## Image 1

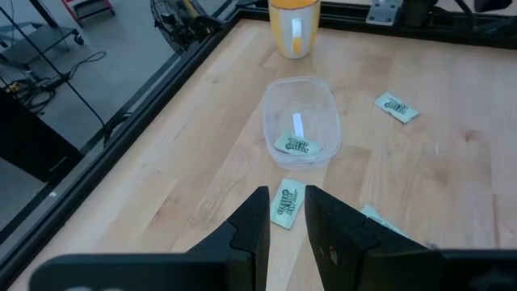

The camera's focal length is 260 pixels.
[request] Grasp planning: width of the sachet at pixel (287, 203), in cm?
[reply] approx. 3.2 cm
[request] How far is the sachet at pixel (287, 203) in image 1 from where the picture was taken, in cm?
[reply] approx. 32.3 cm
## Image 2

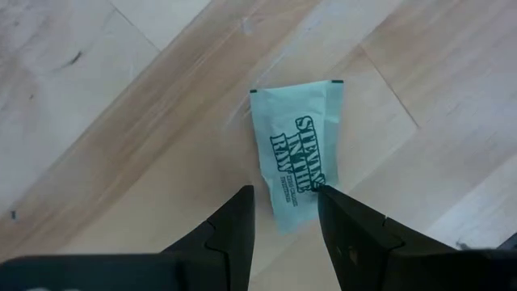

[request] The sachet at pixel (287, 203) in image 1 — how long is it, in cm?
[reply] approx. 6.0 cm
